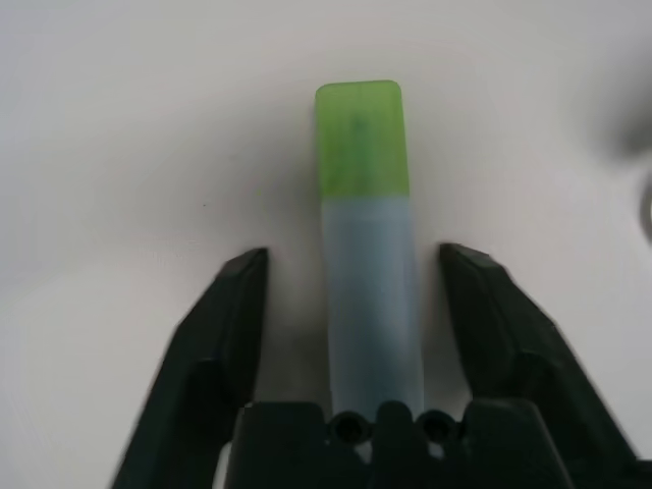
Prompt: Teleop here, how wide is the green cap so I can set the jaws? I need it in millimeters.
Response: about 25 mm

